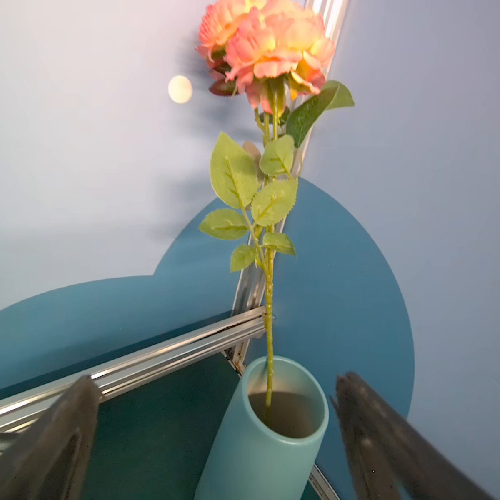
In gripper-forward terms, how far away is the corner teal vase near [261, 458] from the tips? Looks like 2.3 inches.
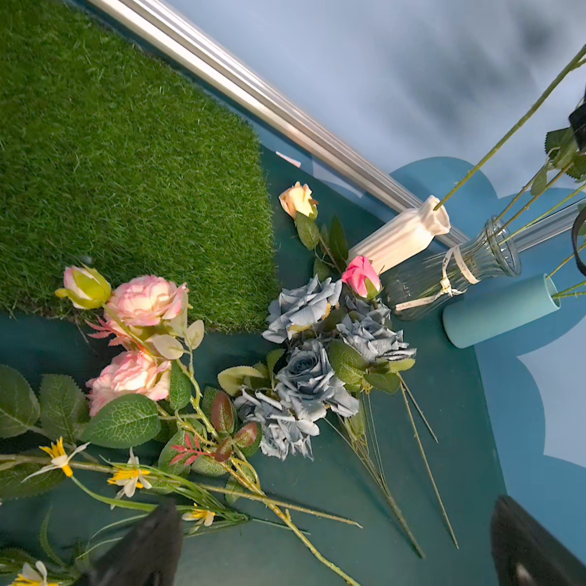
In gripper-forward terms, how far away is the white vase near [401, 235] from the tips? Looks like 15.2 inches.
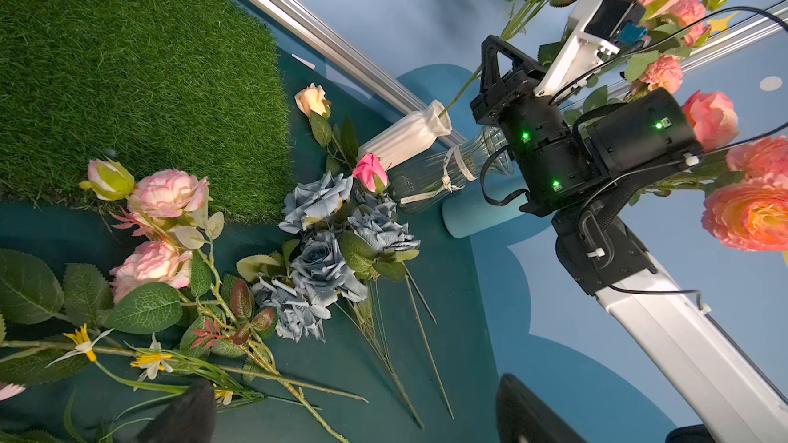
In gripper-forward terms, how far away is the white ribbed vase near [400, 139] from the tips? Looks like 15.2 inches.
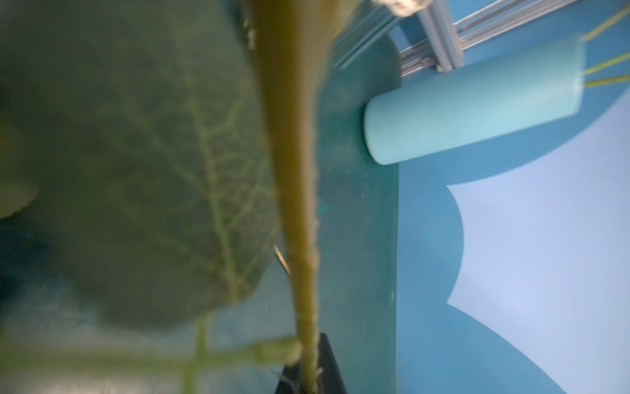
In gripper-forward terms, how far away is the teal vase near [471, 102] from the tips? Looks like 7.4 inches.
